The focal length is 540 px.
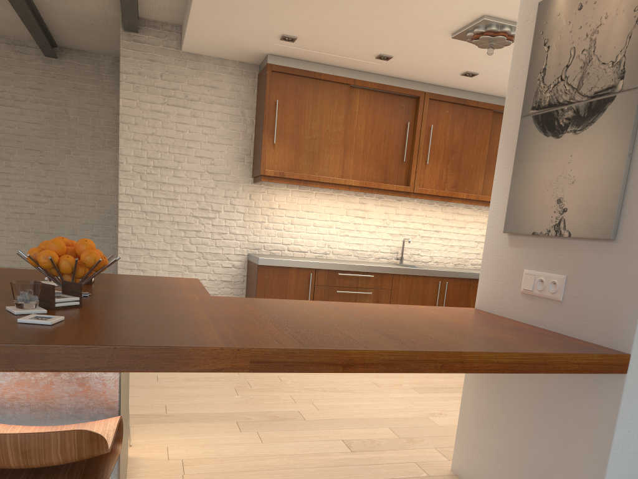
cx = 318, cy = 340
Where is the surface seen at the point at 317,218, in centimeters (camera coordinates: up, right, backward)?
(136, -2, -605)

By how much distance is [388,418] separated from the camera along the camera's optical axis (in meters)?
3.80

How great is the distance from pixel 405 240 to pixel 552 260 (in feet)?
13.7

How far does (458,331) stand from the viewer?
2093 mm

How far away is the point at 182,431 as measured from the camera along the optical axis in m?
3.25

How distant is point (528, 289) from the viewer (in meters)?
2.44

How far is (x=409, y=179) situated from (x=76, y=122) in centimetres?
403

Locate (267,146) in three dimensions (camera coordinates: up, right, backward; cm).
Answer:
(190, -50, -531)

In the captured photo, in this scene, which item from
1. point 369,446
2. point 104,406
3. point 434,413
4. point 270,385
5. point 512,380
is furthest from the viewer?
point 270,385

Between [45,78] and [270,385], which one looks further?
[45,78]

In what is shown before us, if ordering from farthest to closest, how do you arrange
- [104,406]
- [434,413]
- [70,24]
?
[70,24] > [434,413] > [104,406]

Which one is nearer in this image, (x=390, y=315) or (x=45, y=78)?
(x=390, y=315)

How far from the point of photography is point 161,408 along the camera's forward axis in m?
3.60

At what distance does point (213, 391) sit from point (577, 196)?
278cm

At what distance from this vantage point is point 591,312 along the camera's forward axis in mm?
2112

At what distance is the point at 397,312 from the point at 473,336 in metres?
0.51

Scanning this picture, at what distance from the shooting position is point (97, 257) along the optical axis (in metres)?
2.03

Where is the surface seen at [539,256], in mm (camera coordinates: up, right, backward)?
(372, 973, -2401)

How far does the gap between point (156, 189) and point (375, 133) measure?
2317mm

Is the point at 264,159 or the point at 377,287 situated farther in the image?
the point at 377,287

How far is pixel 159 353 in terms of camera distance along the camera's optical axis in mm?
1446

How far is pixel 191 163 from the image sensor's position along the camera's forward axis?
18.2ft

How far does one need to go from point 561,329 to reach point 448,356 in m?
0.82
